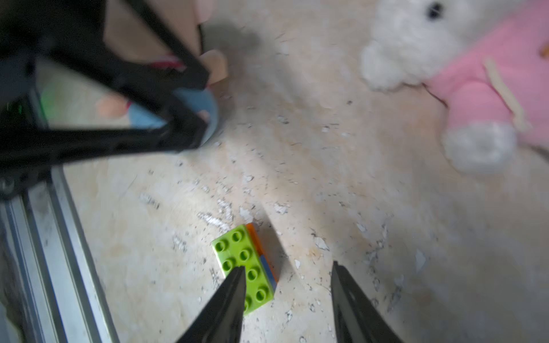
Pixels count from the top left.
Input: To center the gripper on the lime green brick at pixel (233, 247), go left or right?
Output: I'd say left.
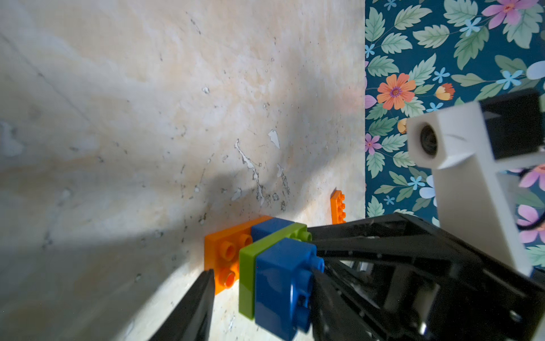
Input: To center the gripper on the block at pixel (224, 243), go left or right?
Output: I'd say left.
